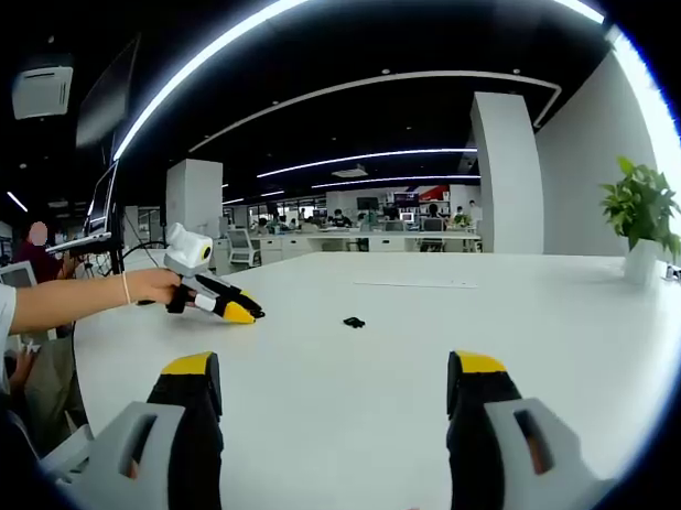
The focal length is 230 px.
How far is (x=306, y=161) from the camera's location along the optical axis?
4.96 m

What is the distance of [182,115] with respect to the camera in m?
2.51

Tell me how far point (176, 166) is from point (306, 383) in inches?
240.63

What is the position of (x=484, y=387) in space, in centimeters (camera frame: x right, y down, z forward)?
(5.7, 5.1, 6.7)

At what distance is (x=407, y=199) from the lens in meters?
4.79

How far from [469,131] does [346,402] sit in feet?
15.34

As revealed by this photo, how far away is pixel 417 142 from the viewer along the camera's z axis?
4.25 meters

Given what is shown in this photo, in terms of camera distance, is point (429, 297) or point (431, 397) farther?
point (429, 297)

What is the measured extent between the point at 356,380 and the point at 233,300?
253mm

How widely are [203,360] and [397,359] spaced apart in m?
0.20

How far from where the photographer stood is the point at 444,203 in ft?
15.80

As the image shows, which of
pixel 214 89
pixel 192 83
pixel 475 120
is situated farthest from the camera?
pixel 475 120

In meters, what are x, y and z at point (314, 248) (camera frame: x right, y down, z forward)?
(-0.359, -0.092, 3.221)

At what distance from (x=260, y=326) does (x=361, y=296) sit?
21.3 cm

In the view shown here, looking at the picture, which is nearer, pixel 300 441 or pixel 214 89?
pixel 300 441

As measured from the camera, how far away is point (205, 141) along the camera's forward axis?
142.70 inches

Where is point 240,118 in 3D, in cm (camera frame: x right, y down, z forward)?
(-161.3, -224.1, 307.5)

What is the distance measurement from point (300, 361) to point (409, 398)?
0.12 meters

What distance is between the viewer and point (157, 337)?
256 mm

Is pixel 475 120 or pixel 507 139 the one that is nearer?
pixel 507 139

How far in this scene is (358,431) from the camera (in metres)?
0.14

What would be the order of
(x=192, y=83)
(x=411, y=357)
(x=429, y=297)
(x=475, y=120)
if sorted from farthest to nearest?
(x=475, y=120) > (x=192, y=83) > (x=429, y=297) > (x=411, y=357)

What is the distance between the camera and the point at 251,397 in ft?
0.56
